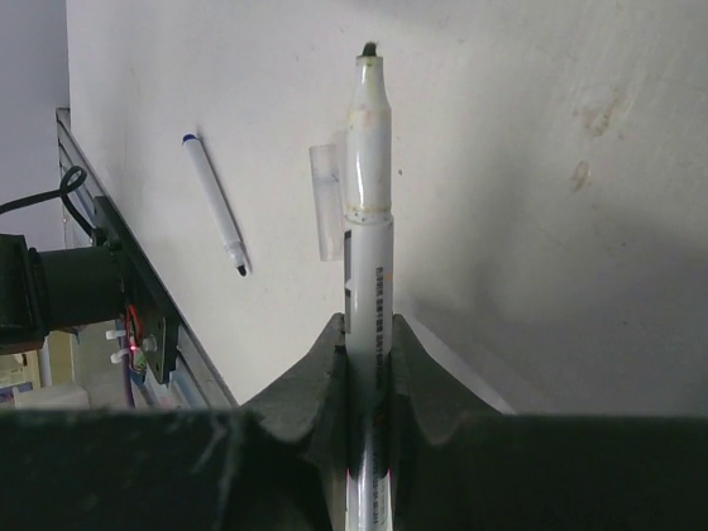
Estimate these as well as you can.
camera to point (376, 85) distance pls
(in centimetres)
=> Approximately 8.8 cm.
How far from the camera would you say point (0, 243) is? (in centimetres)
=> About 34.9 cm.
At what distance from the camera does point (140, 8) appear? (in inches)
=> It's roughly 12.5 in from the lens.
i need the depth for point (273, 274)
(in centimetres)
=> That's 22.2 cm.
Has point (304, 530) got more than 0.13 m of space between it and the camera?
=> No.
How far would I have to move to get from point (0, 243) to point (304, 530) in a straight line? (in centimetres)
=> Roughly 37.5 cm.
